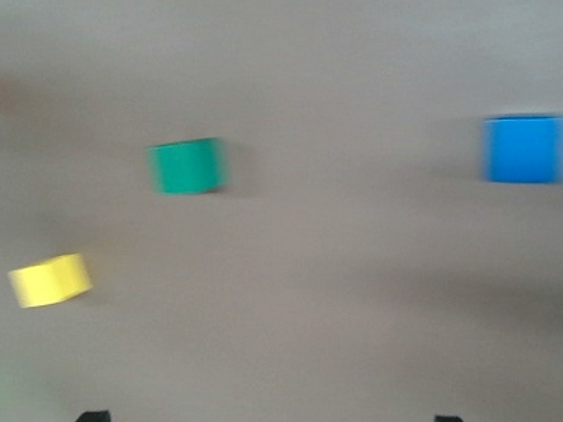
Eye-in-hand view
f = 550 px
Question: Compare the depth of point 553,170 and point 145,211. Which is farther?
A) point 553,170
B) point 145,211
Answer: B

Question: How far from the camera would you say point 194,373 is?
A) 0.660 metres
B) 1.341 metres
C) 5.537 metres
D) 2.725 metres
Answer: A

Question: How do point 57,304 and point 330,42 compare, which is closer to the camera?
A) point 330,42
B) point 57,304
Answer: A

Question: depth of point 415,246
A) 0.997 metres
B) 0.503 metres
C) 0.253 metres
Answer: B

